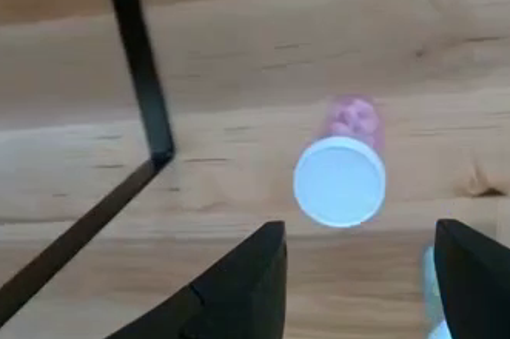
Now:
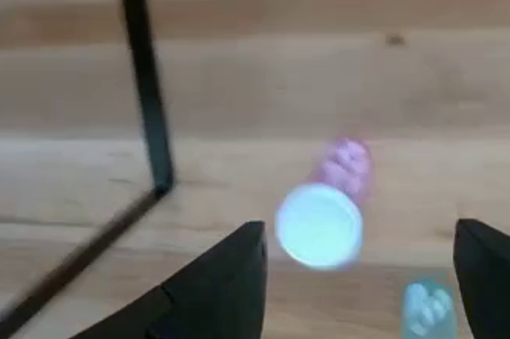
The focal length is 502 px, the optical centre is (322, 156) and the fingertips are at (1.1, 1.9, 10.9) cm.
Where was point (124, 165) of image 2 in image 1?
[116, 149]
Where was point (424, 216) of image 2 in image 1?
[439, 172]
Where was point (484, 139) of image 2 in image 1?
[498, 84]
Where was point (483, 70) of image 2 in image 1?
[493, 9]
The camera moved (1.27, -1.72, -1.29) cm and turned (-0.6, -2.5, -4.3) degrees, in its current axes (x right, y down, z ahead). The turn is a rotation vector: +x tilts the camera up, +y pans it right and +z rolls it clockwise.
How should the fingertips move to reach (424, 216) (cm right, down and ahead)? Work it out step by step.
Match in image 1: (439, 172)
Lens distortion: small
Corrected for the turn = (439, 172) rotated by (0.6, 2.5, 4.3) degrees = (461, 177)
Shift in y = 177 − 216 = -39 px
Pixels from centre = 177 − 156 = 21 px
Depth = (focal length × move down − pixels from centre × move ahead) ÷ shift = (502 × (-1.72) − 21 × (-1.29)) ÷ (-39) = (-863.44 − (-27.09)) ÷ (-39) = -836.35 ÷ (-39) = 21.4 cm
Right of the camera = (x − centre x) × depth ÷ focal length = (424 − 322) × 21.4 ÷ 502 = 4.3 cm
Down from the camera = (y − centre y) × depth ÷ focal length = (216 − 156) × 21.4 ÷ 502 = 2.6 cm
From the fingertips = (right, down, depth) − fingertips = (4.3, 2.6, 21.4) − (1.1, 1.9, 10.9) = (3.2, 0.7, 10.5) cm
Between the fingers? no
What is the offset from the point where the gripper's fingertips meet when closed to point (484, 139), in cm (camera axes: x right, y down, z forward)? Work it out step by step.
Match in image 1: (498, 84)
Lens distortion: small
Corrected for the turn = (498, 84) rotated by (0.6, 2.5, 4.3) degrees = (528, 92)
Shift in y = 92 − 139 = -47 px
Pixels from centre = 92 − 156 = -64 px
Depth = (focal length × move down − pixels from centre × move ahead) ÷ shift = (502 × (-1.72) − (-64) × (-1.29)) ÷ (-47) = (-863.44 − 82.56) ÷ (-47) = -946 ÷ (-47) = 20.1 cm
Right of the camera = (x − centre x) × depth ÷ focal length = (484 − 322) × 20.1 ÷ 502 = 6.5 cm
Down from the camera = (y − centre y) × depth ÷ focal length = (139 − 156) × 20.1 ÷ 502 = -0.7 cm
From the fingertips = (right, down, depth) − fingertips = (6.5, -0.7, 20.1) − (1.1, 1.9, 10.9) = (5.4, -2.6, 9.2) cm
Between the fingers? no
